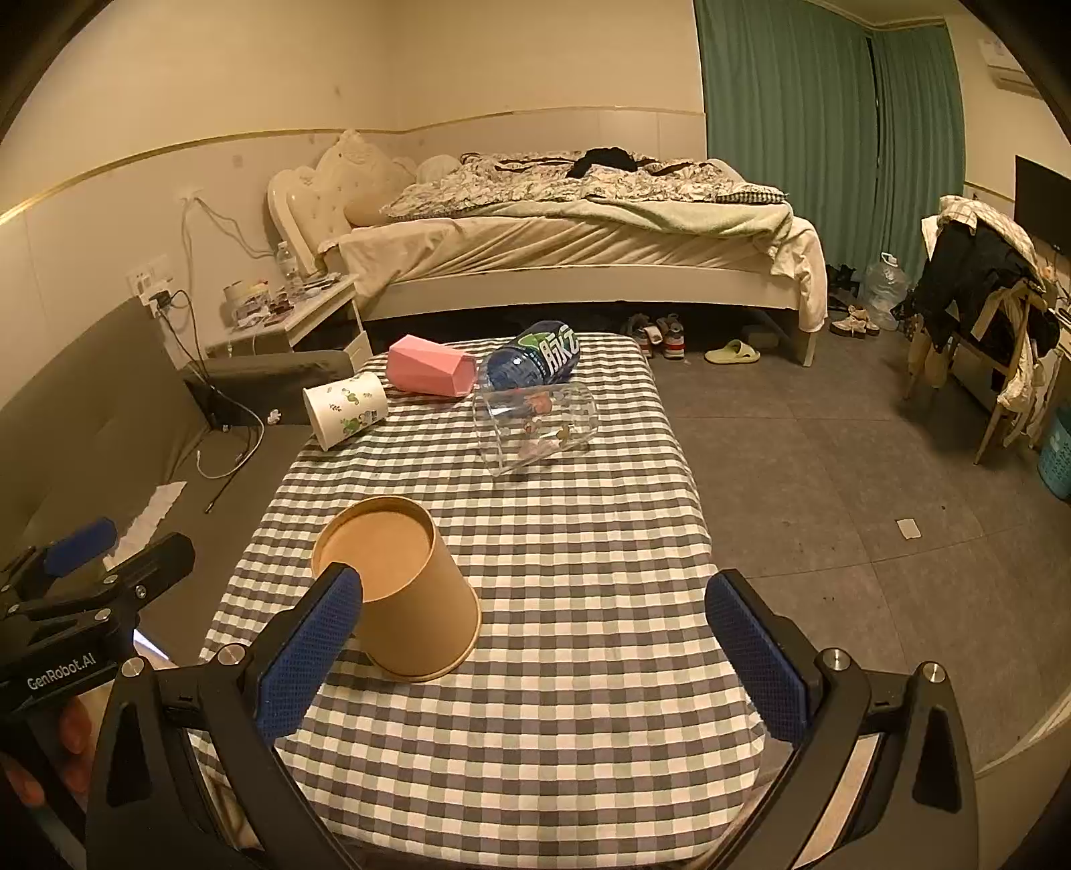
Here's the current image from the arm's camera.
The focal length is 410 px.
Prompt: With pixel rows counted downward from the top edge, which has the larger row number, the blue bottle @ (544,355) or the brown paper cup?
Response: the brown paper cup

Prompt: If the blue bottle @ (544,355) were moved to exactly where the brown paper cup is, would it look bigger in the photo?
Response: yes

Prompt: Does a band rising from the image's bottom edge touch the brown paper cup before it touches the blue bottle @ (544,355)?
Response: yes

